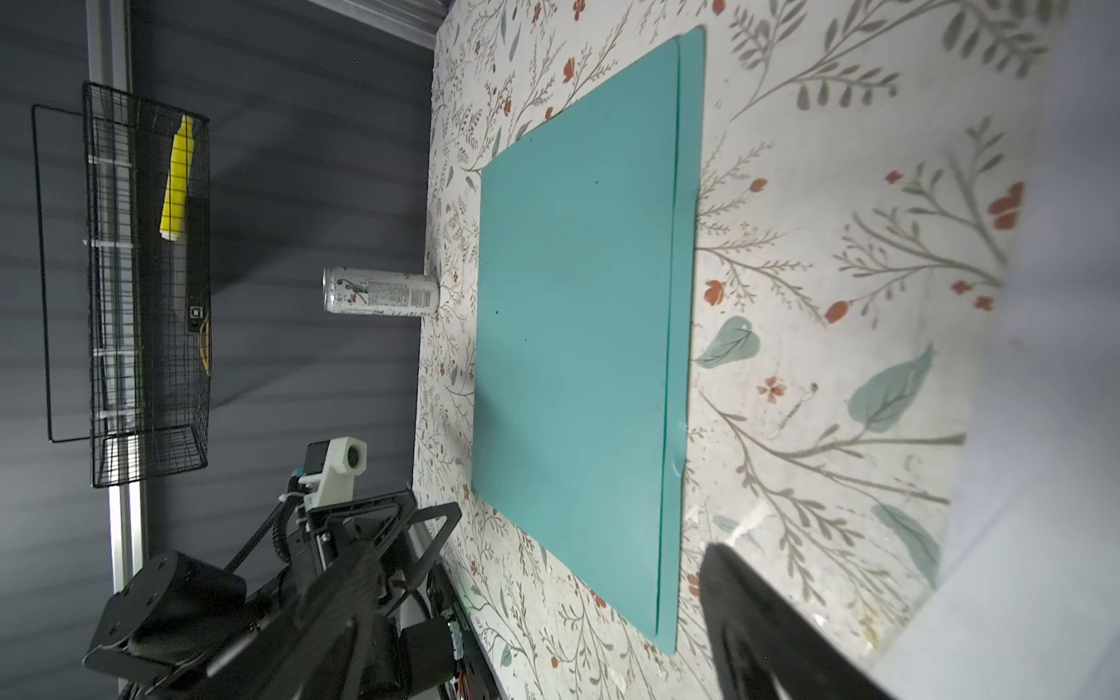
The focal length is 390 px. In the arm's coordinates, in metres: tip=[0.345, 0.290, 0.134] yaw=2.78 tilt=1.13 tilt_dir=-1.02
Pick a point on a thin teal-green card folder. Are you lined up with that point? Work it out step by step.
Thin teal-green card folder: pixel (592, 188)
Going straight down, the gripper lands at: (796, 494)
Offset right in the image ≈ -0.114 m
Offset up in the image ≈ 0.168 m
Image right, in the arm's axes = (cos(yaw), sin(yaw)) = (cos(2.78), sin(2.78)) = (-0.935, 0.354)
Image up, in the arm's axes = (-sin(yaw), cos(yaw)) = (-0.354, -0.935)
Move = offset right × image right + offset up × image up = -0.114 × (-0.935, 0.354) + 0.168 × (-0.354, -0.935) = (0.047, -0.197) m
Target = tip + move = (0.345, 0.290) + (0.047, -0.197) = (0.392, 0.093) m
Length of the move = √(0.047² + (-0.197)²) = 0.203 m
Lined up (within 0.02 m)? 0.203 ≥ 0.02, so no
